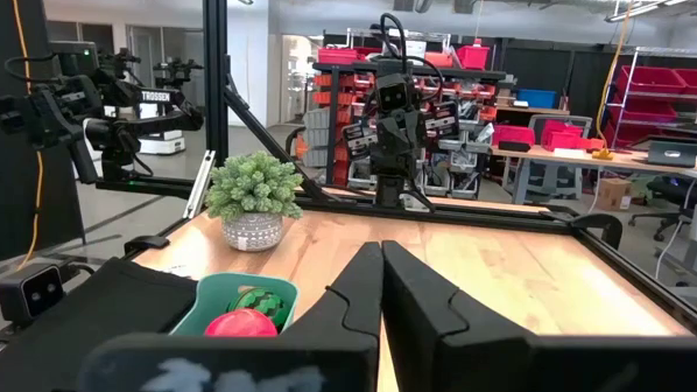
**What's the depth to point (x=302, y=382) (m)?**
0.035 m

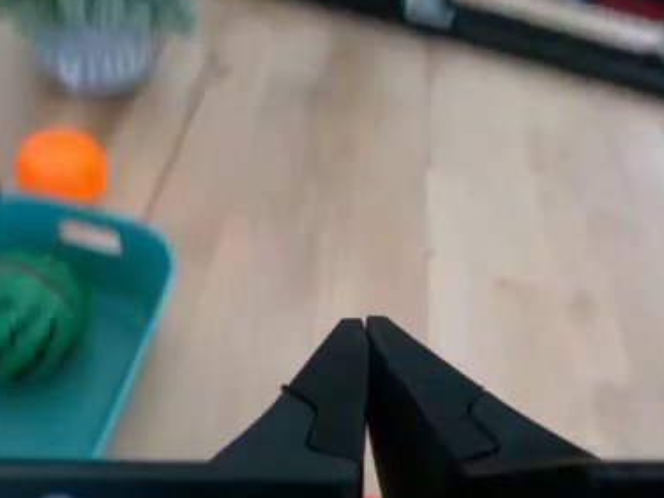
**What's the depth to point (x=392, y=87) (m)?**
0.510 m

